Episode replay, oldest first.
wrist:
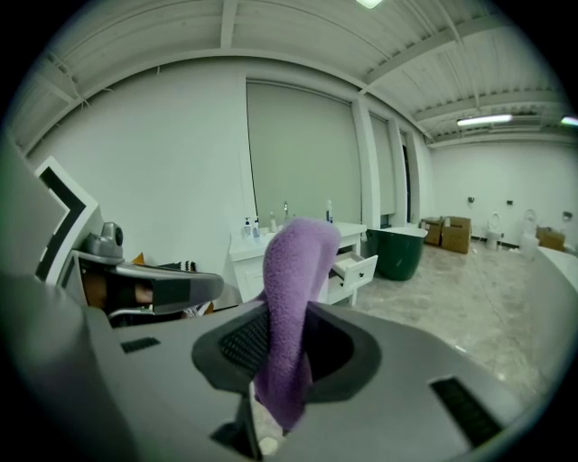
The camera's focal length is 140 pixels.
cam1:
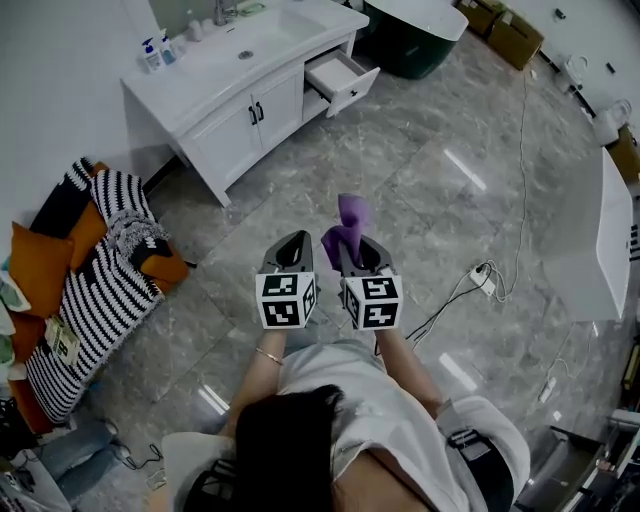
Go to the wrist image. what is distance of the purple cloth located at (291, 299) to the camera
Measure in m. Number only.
0.09

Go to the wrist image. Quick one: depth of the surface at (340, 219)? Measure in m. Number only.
1.76

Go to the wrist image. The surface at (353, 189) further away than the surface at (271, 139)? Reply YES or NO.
YES

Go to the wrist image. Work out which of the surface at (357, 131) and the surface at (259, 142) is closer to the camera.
surface at (259, 142)

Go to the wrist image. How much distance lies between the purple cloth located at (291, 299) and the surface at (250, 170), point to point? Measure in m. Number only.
1.21

